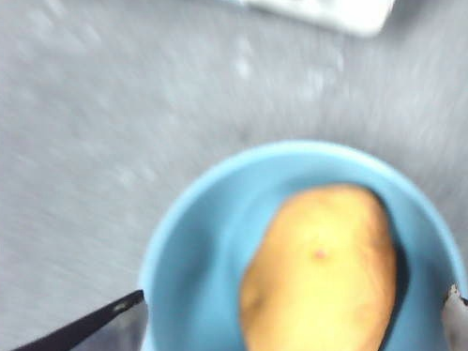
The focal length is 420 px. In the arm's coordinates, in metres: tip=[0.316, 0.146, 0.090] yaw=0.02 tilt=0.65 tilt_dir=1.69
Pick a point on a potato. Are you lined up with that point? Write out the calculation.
Potato: pixel (318, 293)
Where the gripper would land if it went straight down: (299, 306)
Offset right in the picture ≈ 0.007 m
Offset up in the picture ≈ 0.005 m
Picture right, in the arm's axes = (cos(yaw), sin(yaw)) = (cos(0.02), sin(0.02)) = (1.000, 0.020)
Picture up, in the arm's axes = (-sin(yaw), cos(yaw)) = (-0.020, 1.000)
Move = offset right × picture right + offset up × picture up = 0.007 × (1.000, 0.020) + 0.005 × (-0.020, 1.000) = (0.007, 0.005) m
Goal = tip + move = (0.316, 0.146) + (0.007, 0.005) = (0.323, 0.151) m
Length of the move = √(0.007² + 0.005²) = 0.009 m
Lined up (within 0.02 m)? 0.009 < 0.02, so yes
